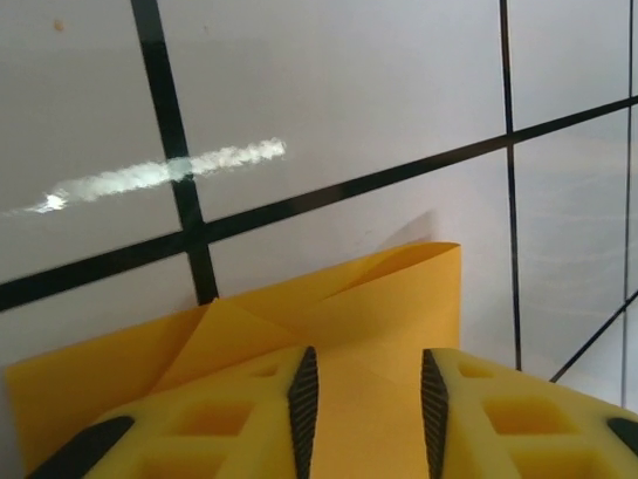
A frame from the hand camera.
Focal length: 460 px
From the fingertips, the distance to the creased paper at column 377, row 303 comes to 17 mm.
